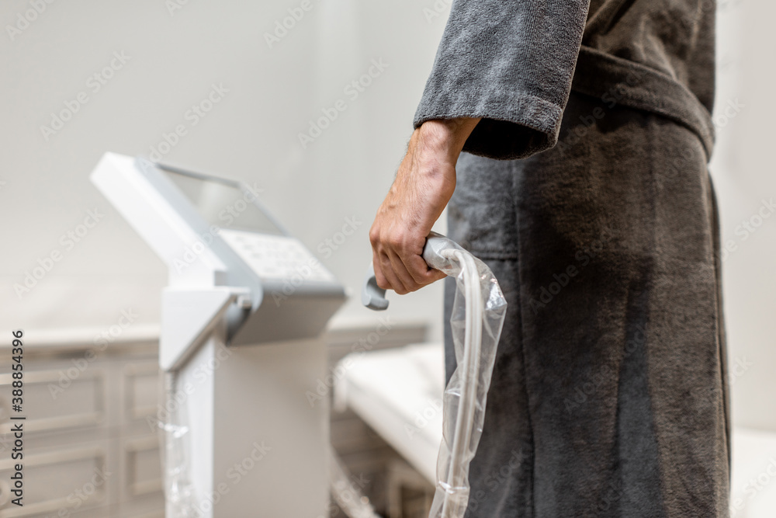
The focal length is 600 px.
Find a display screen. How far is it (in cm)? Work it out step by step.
Pixel: (224, 203)
Endpoints: (162, 169), (283, 233)
Span in the image = √((283 − 162)² + (233 − 169)²) = 137 px
Real span ≈ 22.4 cm
Distance from the camera = focal length × real span / span in the image = 600 × 22.4 / 137 = 98.1 cm
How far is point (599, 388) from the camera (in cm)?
61.2
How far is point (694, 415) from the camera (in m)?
0.599
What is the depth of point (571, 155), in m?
0.626
